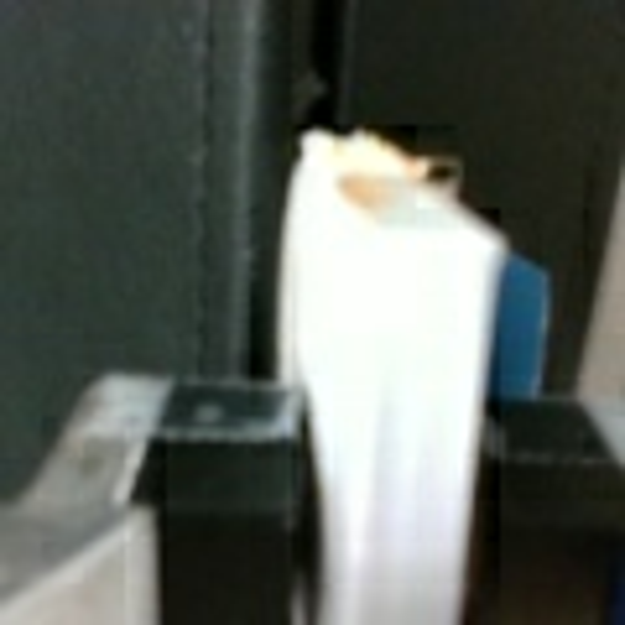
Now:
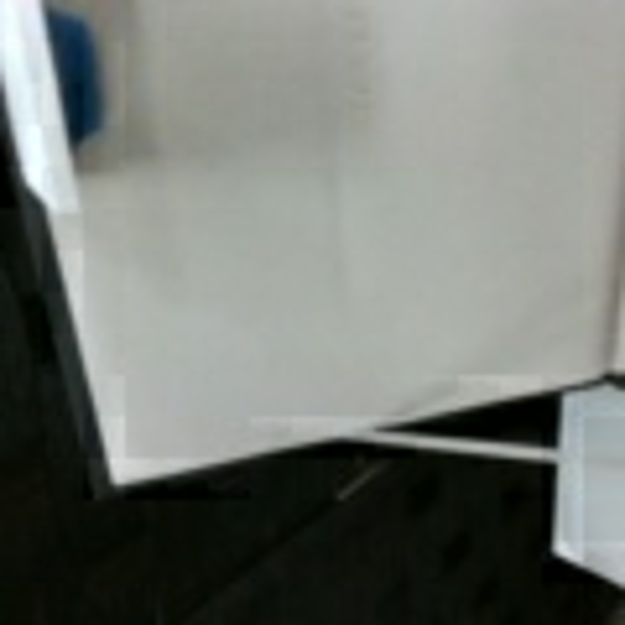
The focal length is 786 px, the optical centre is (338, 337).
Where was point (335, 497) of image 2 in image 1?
out of view
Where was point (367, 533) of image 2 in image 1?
out of view
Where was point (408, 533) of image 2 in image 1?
out of view
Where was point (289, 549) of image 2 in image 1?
out of view
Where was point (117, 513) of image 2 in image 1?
out of view
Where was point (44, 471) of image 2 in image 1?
out of view
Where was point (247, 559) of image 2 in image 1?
out of view
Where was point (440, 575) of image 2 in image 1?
out of view
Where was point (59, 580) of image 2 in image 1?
out of view
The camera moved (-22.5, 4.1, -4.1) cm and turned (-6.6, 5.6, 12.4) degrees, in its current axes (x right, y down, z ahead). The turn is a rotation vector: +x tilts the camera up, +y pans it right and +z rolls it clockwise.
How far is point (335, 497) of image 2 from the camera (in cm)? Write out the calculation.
In image 1: out of view, so can't triangulate
Estimated depth ≈ 48.1 cm
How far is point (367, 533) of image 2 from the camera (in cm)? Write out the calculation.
In image 1: out of view, so can't triangulate
Estimated depth ≈ 51.3 cm
